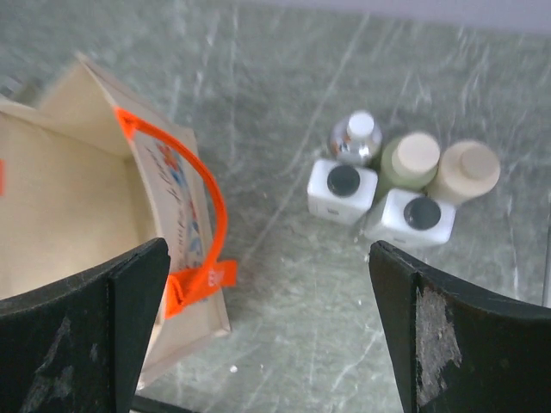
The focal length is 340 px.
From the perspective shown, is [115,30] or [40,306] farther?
[115,30]

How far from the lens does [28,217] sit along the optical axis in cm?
38.2

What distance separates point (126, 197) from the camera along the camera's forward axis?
54.8 cm

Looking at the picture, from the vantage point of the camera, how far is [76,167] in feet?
1.49

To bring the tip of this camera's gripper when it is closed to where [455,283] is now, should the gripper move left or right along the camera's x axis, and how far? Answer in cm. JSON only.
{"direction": "right", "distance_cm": 5.2}

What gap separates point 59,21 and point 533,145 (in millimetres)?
883

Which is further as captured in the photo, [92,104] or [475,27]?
[475,27]

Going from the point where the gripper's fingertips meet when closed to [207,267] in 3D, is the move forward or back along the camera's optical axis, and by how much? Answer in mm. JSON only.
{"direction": "forward", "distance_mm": 208}

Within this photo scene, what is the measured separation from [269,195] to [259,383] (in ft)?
0.94

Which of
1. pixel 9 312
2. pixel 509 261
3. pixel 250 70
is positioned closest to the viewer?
pixel 9 312

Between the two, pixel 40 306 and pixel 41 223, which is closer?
pixel 40 306

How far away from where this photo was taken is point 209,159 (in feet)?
1.89

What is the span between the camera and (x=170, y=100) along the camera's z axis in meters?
0.60

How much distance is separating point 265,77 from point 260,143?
4.84 inches

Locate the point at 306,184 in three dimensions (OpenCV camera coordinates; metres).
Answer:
(0.039, -0.032, 0.553)

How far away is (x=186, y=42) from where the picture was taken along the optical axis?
621 mm

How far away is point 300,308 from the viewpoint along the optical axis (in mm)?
519

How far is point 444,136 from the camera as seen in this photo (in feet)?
1.79

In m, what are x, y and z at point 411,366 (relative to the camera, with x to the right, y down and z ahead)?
(0.041, 0.051, 0.106)

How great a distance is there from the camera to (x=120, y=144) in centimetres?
51.6

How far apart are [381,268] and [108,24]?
73.3 centimetres

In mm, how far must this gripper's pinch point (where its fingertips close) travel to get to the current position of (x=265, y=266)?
395

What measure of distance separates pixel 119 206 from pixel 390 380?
485 mm

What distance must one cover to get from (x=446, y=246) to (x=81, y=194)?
1.753ft

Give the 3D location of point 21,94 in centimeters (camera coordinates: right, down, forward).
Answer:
(-46.9, -19.8, 60.3)

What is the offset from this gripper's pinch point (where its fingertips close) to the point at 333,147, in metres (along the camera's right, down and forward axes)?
(0.070, -0.090, 0.289)

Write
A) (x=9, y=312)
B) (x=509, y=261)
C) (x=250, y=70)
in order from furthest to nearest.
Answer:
1. (x=250, y=70)
2. (x=509, y=261)
3. (x=9, y=312)
